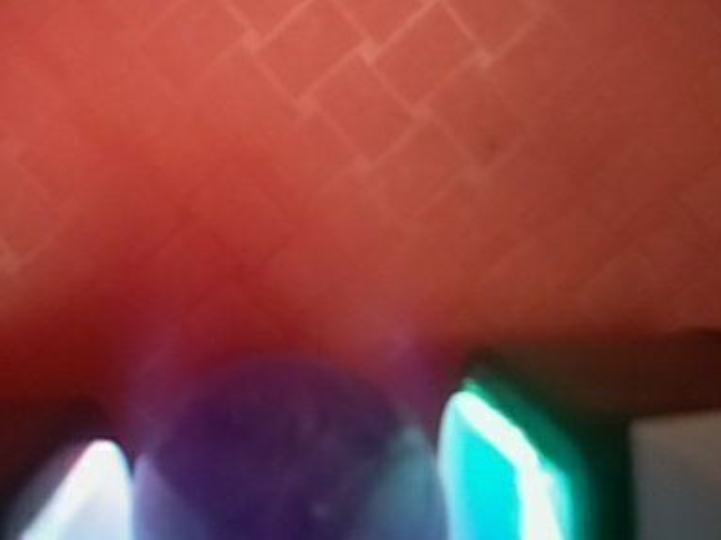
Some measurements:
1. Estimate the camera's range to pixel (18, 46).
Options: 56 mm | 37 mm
56 mm
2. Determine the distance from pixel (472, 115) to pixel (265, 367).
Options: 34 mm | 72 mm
34 mm
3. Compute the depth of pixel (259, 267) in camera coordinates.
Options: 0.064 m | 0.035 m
0.064 m
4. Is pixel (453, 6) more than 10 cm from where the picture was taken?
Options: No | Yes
No
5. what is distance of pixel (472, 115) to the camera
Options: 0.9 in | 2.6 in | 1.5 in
2.6 in
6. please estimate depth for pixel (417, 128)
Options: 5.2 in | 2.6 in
2.6 in
